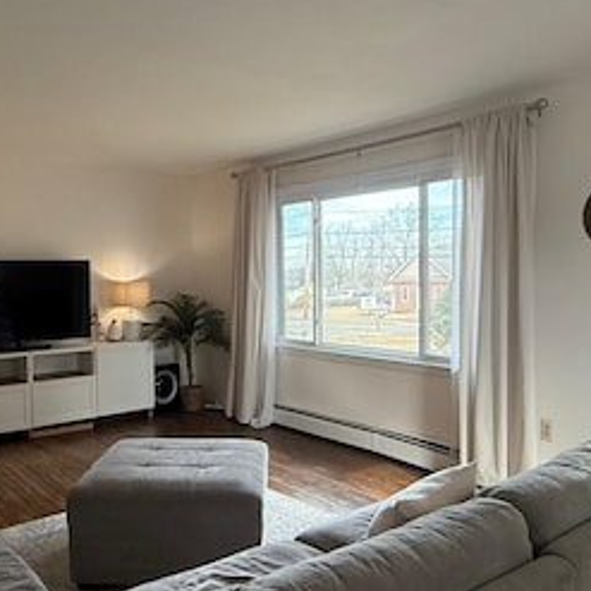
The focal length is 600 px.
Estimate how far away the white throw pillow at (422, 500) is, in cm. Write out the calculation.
Edges: (367, 525), (478, 482)
Physical size ≈ 32.8 cm
Apparent size = √((478 - 367)² + (525 - 482)²) = 119 px
Depth = focal length × physical size / apparent size = 600 × 32.8 / 119 = 165.4 cm
